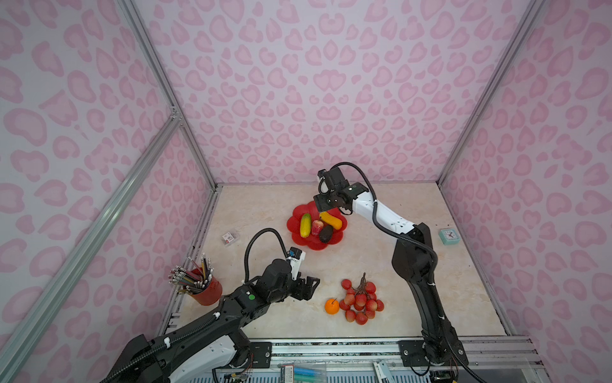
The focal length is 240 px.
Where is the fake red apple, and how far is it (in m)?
(316, 225), 1.014 m
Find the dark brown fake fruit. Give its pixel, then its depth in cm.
(326, 232), 99.2 cm
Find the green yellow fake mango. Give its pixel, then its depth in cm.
(305, 223), 101.8 cm
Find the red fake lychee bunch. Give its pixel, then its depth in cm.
(360, 303), 79.6 cm
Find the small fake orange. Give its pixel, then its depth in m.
(332, 306), 0.810 m
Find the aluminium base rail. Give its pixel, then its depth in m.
(494, 356), 0.744 m
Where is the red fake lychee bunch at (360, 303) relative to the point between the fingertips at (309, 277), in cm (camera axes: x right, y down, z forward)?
17.0, 8.4, -1.1
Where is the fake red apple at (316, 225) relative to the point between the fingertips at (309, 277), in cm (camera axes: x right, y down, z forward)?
2.6, -15.5, 20.8
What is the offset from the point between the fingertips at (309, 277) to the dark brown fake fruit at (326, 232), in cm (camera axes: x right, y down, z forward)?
6.5, -12.8, 18.5
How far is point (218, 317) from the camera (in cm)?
51.9
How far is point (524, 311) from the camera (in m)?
0.797
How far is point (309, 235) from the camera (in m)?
1.020
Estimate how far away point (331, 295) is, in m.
0.871
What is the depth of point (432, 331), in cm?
64.5
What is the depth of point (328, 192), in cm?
85.6
